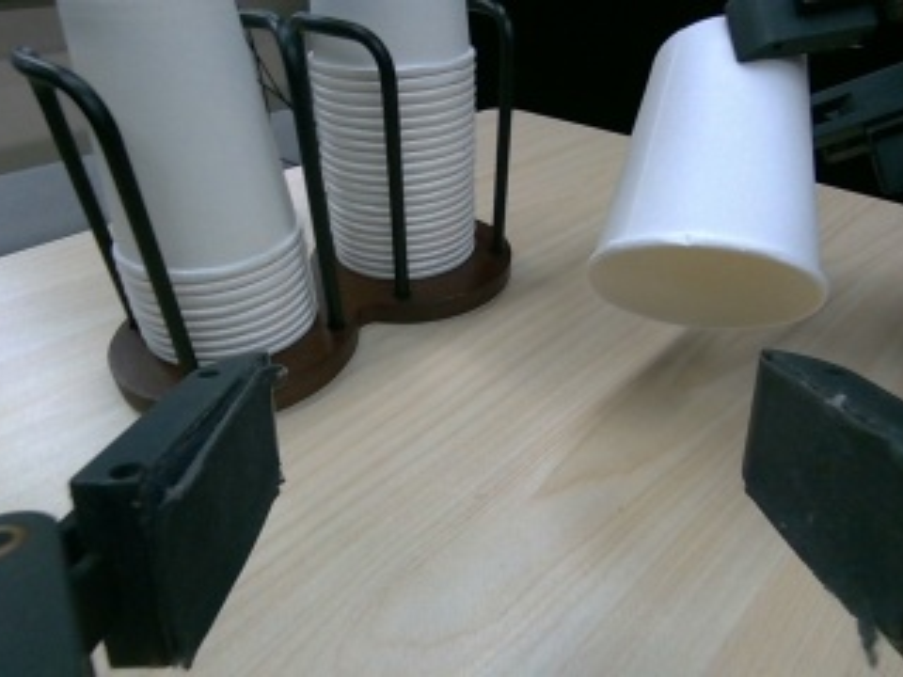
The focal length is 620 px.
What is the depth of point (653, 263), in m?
0.195
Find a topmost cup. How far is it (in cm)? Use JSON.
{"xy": [416, 35], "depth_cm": 24.7}
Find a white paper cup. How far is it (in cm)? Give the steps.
Pixel: (706, 260)
Edges: (692, 325), (779, 59)
Span in the image = sqrt((779 - 692)^2 + (325 - 59)^2) = 280 px
Actual span: about 9.2 cm
Depth = focal length * actual span / span in the image = 620 * 9.2 / 280 = 20.4 cm
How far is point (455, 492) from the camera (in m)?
0.209
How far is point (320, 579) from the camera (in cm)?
18.1
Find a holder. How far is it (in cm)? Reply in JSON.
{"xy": [359, 300], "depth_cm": 28.9}
